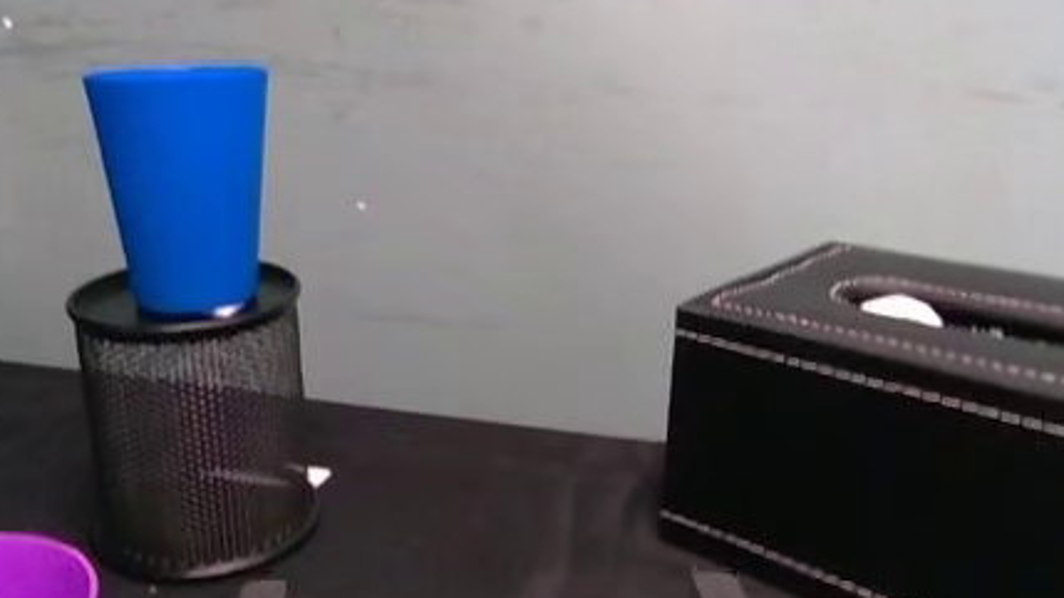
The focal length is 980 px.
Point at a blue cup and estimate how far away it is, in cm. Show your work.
Pixel: (179, 130)
Edges: (110, 189), (261, 189)
Apparent size = 261 - 110 = 151 px
Real size ≈ 5.1 cm
Distance = focal length · real size / apparent size = 980 · 5.1 / 151 = 33.1 cm
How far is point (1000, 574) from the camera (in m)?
0.290
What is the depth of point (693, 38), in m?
0.652
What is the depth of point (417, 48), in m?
0.720
